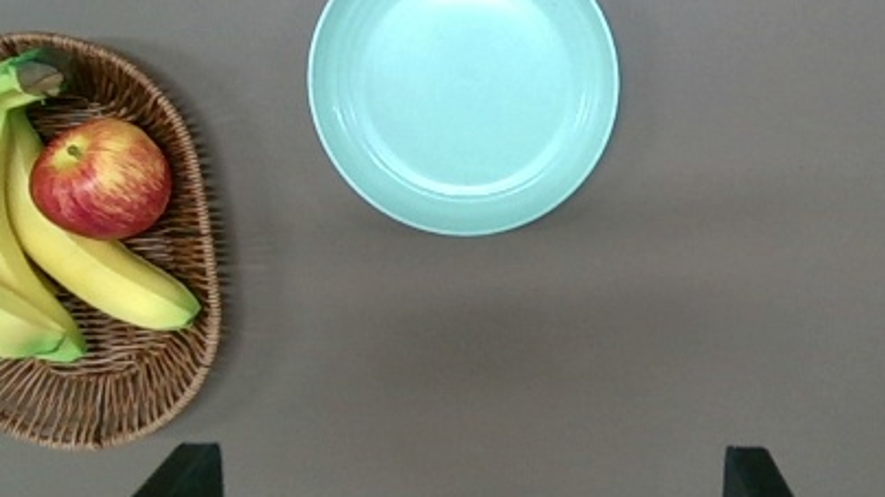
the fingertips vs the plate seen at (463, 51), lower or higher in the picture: lower
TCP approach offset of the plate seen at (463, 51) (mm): 403
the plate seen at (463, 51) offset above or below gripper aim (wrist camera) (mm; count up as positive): +87
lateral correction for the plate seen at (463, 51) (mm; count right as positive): -34
